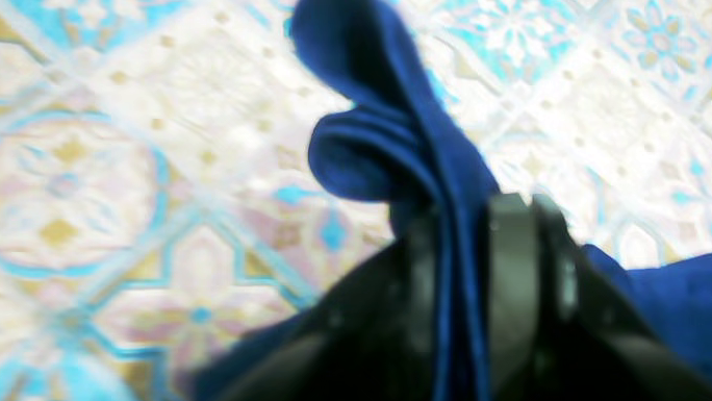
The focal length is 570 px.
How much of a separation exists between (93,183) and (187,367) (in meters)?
0.103

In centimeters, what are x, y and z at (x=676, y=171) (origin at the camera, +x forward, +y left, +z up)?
(35.1, -21.5, 2.2)

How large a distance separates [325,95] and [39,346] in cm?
18.7

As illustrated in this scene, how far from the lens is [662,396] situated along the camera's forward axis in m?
0.061

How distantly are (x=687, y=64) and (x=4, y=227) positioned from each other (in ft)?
1.413

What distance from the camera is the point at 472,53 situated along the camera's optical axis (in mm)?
375

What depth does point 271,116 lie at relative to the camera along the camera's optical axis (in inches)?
13.35

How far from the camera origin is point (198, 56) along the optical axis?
1.158ft

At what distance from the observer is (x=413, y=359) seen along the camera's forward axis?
9.8 cm

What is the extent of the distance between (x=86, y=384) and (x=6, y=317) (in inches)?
1.81

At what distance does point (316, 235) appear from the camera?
0.310 metres

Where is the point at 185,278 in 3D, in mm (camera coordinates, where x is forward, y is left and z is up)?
(295, 79, -39)

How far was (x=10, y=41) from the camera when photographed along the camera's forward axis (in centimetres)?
34.7

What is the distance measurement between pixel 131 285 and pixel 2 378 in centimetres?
6.1

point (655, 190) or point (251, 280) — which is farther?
point (655, 190)

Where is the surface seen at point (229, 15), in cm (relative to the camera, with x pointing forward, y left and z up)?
(36.7, 6.8, 10.5)

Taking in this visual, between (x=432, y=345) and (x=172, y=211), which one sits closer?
(x=432, y=345)

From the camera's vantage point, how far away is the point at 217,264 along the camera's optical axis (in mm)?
300

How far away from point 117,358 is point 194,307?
38mm

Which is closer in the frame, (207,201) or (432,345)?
(432,345)

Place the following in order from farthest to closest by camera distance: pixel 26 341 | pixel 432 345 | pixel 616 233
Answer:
pixel 616 233, pixel 26 341, pixel 432 345

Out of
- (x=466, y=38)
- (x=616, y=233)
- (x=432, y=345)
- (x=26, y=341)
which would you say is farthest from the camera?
(x=466, y=38)

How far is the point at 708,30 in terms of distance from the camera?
41.3 cm
